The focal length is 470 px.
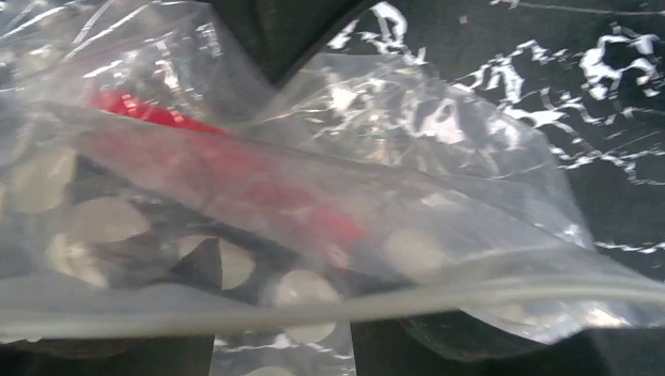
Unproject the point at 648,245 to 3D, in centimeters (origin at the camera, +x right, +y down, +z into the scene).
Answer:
(16.3, 3.0, 25.5)

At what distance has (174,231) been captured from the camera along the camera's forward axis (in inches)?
7.32

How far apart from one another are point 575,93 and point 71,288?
24.5 centimetres

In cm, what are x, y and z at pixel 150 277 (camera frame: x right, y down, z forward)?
(-7.5, 3.7, 18.3)

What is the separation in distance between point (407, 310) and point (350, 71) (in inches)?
5.31

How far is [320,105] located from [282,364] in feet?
0.38

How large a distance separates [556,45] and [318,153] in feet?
0.42

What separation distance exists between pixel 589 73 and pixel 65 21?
0.24 m

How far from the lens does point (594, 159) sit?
241mm

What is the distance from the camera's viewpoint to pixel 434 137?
21.6 centimetres

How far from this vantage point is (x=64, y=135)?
0.558 feet

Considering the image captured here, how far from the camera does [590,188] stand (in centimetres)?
24.2

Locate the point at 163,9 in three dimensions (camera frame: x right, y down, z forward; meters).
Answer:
(-0.067, -0.071, 0.176)

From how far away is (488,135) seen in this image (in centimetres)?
22.3

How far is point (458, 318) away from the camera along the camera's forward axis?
87mm

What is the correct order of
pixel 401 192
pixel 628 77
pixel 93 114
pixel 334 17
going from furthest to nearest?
1. pixel 628 77
2. pixel 401 192
3. pixel 93 114
4. pixel 334 17

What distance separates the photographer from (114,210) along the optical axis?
0.18 metres

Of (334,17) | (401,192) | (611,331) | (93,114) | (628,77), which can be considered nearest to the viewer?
(611,331)

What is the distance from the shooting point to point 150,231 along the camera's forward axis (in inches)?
7.22

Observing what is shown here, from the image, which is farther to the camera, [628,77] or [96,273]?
[628,77]

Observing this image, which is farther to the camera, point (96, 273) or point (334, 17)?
point (96, 273)

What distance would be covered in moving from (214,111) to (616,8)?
0.20 m

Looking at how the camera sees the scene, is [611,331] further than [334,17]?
No
